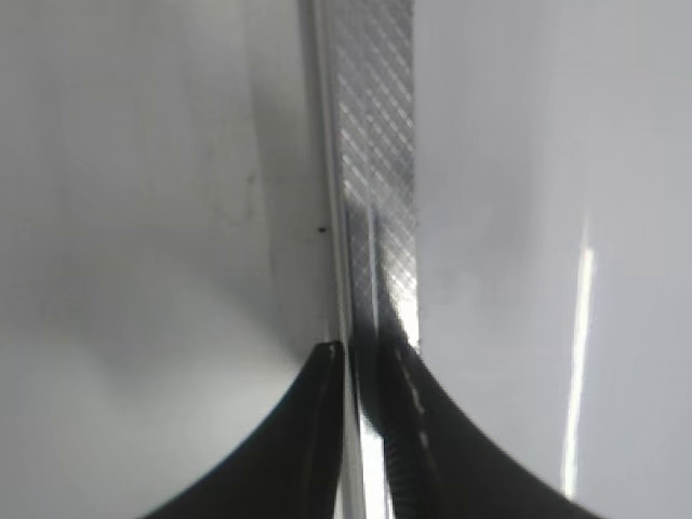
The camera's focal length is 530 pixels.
* **depth of point (554, 337):** 5 in
* **camera depth of the frame strip at (374, 129):** 4 in
* **point (518, 411) / point (217, 331) distance:** 3 in
